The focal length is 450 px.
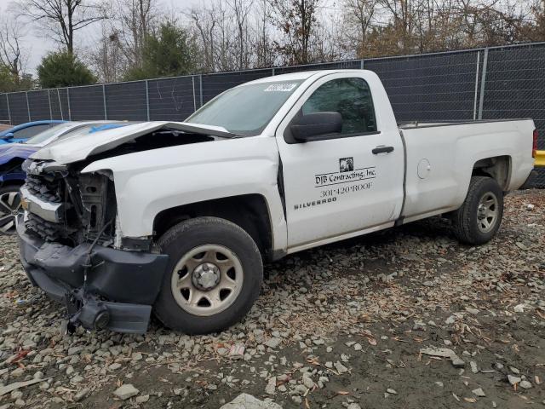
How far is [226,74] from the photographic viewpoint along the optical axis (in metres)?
13.1

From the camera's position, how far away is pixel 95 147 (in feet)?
9.87

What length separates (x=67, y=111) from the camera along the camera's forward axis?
20.4 metres

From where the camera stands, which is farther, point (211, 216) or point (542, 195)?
point (542, 195)

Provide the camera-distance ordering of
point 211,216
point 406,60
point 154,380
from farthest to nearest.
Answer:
point 406,60 > point 211,216 > point 154,380

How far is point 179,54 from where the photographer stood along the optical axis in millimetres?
21344

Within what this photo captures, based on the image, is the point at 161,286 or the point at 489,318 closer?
the point at 161,286

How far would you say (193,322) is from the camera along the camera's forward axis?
3215 mm

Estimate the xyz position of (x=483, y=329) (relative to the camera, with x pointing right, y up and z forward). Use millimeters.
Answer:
(1619, -958, 3479)

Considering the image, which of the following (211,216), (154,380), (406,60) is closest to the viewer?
(154,380)

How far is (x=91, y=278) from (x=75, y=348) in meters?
0.61

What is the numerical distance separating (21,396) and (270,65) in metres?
16.5

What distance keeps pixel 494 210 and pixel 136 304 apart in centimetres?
438

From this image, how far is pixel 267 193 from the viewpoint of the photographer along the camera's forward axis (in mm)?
3439

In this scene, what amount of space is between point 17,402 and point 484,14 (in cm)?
1721

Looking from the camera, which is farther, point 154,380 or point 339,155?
point 339,155

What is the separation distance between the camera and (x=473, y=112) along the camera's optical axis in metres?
9.15

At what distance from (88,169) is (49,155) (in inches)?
24.4

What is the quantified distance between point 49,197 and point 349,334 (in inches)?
98.3

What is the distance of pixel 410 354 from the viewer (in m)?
3.15

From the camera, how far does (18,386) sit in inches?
110

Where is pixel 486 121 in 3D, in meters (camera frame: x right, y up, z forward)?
(2.47, 0.96, 5.22)

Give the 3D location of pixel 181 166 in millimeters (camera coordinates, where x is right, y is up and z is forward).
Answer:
(-621, 260, 3104)
